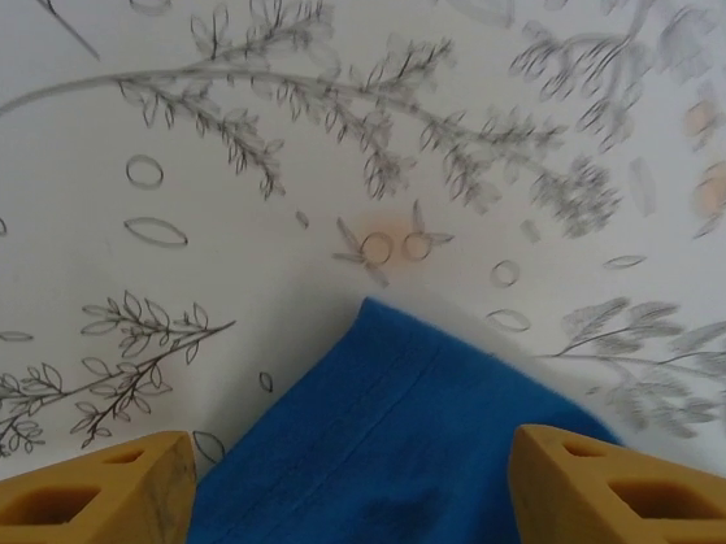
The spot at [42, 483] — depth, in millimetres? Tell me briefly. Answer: The spot at [42, 483] sits about 71 mm away.
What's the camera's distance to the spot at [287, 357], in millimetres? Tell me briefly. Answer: About 106 mm from the camera.
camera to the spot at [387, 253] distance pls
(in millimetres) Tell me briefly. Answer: I'd estimate 109 mm.
